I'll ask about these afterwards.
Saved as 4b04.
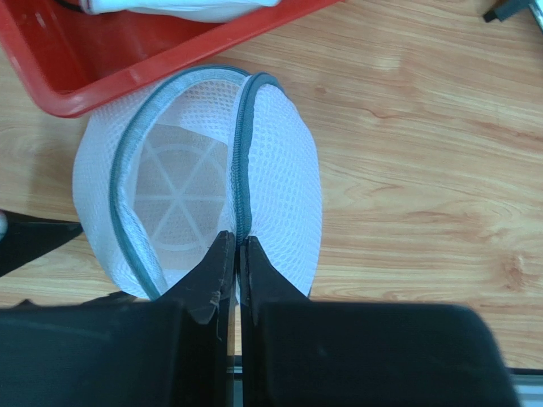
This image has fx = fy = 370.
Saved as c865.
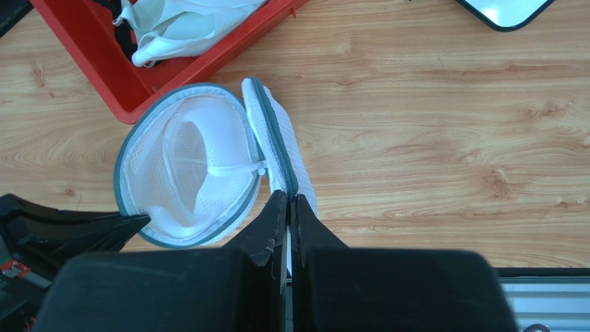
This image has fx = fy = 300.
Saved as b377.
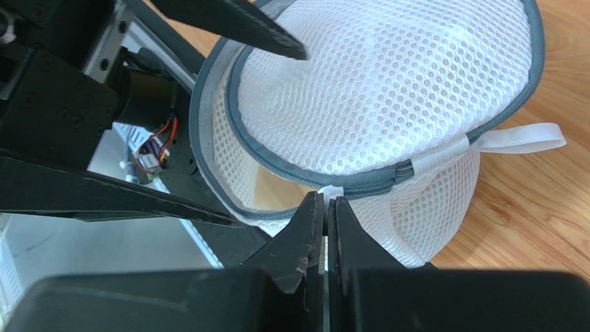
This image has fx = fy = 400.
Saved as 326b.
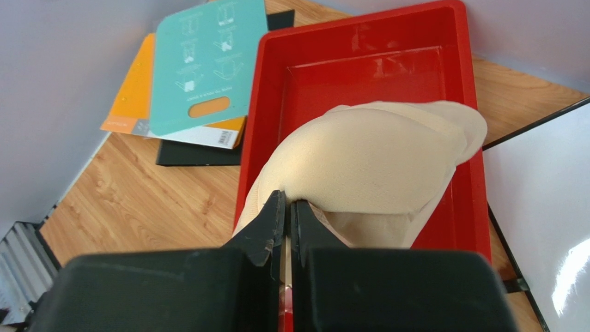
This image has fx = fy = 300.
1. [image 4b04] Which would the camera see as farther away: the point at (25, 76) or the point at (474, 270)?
The point at (474, 270).
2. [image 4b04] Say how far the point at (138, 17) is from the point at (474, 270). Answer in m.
Approx. 0.403 metres.
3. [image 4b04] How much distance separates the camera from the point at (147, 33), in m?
Approx. 0.276 metres.
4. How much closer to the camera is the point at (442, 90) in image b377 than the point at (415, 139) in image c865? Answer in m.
0.225 metres.
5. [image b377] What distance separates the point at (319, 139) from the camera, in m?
Approx. 0.170 metres.
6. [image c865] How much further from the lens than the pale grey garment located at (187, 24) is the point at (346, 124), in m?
Approx. 0.094 metres.
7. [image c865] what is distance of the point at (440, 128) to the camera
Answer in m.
Approx. 0.378 metres.
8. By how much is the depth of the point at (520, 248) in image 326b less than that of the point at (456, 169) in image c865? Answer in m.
0.058 metres.
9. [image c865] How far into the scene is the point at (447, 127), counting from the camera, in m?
Approx. 0.377 metres.
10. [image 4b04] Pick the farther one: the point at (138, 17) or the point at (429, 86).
The point at (429, 86).
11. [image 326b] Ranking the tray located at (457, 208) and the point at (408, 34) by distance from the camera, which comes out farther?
The point at (408, 34).
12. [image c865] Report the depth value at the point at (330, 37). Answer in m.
Approx. 0.376 metres.
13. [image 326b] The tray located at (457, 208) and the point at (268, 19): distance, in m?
Approx. 0.477 metres.
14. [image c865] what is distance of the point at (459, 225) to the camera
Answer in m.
Approx. 0.392 metres.
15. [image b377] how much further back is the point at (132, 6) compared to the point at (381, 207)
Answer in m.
Approx. 0.418 metres.
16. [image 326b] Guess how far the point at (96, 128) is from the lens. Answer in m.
Approx. 0.674 metres.
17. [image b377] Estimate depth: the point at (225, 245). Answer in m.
Approx. 0.405 metres.
